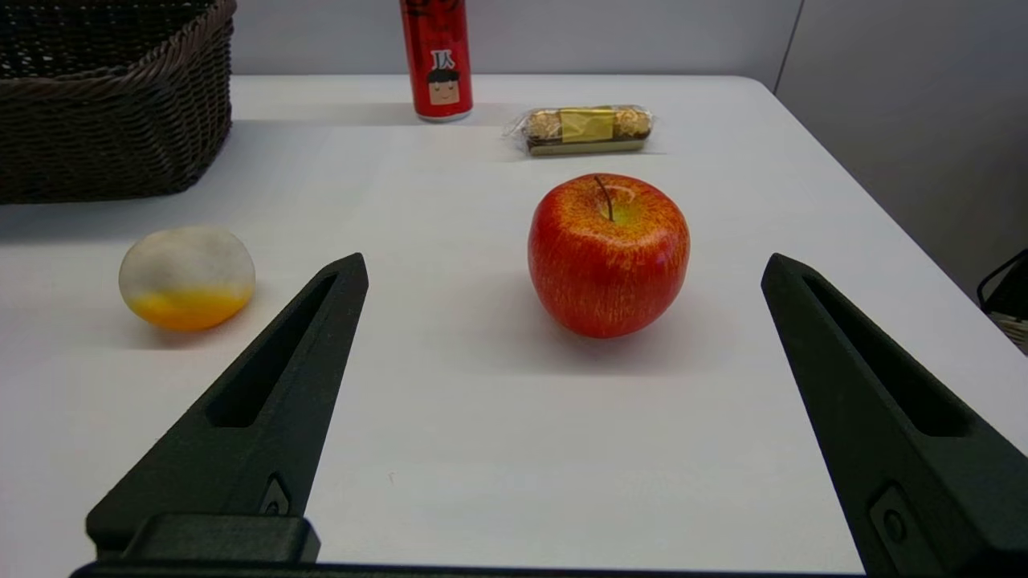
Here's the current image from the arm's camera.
estimated width of the red apple near (608, 253) = 7.9 centimetres
